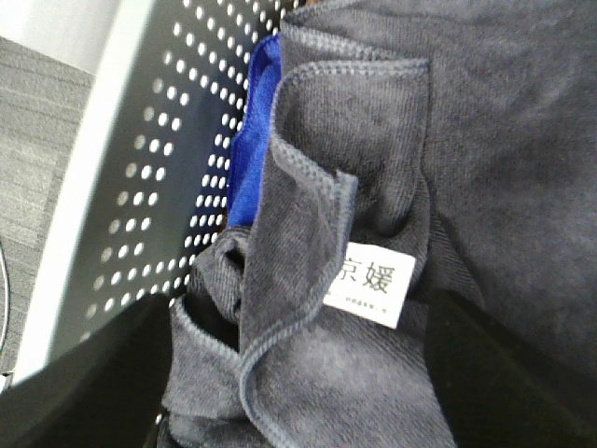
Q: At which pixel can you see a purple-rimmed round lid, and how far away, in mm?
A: I can't spot any purple-rimmed round lid.
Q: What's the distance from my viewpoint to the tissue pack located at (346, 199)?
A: I can't spot any tissue pack.
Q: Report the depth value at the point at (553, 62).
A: ~176 mm
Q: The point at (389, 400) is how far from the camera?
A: ~162 mm
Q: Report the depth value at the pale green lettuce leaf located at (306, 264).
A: I can't answer that: there isn't a pale green lettuce leaf in the photo.
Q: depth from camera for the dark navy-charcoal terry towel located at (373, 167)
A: ~181 mm
